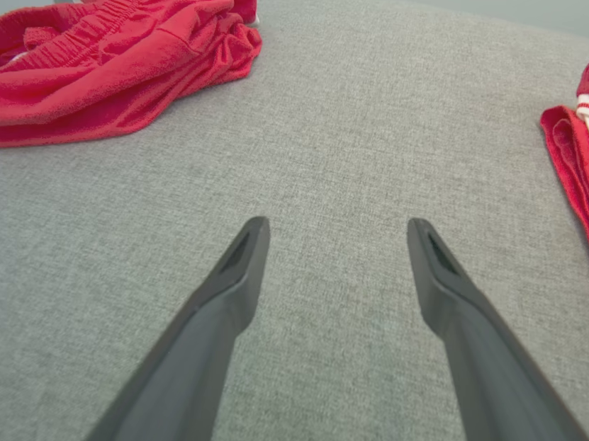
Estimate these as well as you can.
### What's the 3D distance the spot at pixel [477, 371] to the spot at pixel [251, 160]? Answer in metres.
Roughly 0.144 m.

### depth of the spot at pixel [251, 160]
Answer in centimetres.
Roughly 18.0 cm.

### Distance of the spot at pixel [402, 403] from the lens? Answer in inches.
Roughly 4.7 in.

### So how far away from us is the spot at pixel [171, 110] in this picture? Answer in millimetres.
Roughly 207 mm.

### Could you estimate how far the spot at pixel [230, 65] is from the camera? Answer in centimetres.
Roughly 21.4 cm.

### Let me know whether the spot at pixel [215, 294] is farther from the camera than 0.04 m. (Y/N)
Y.

